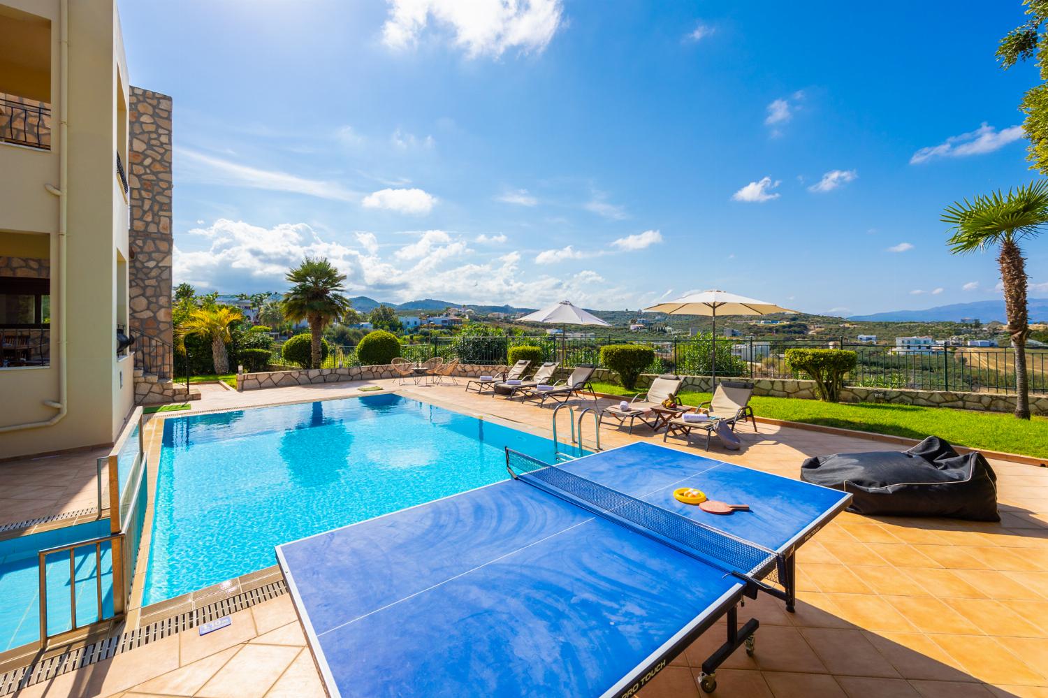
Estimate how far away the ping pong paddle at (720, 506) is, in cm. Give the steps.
Opposite edges: (699, 504), (748, 510)
Real span ≈ 32.7 cm
Apparent span = √((748 - 699)² + (510 - 504)²) = 49 px
Focal length ≈ 430 px
Distance from the camera = focal length × real span / apparent span = 430 × 32.7 / 49 = 287.0 cm
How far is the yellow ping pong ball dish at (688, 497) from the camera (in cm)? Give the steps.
Opposite edges: (672, 493), (707, 499)
Real span ≈ 24.5 cm
Apparent span = √((707 - 672)² + (499 - 493)²) = 36 px
Distance from the camera = focal length × real span / apparent span = 430 × 24.5 / 36 = 292.6 cm
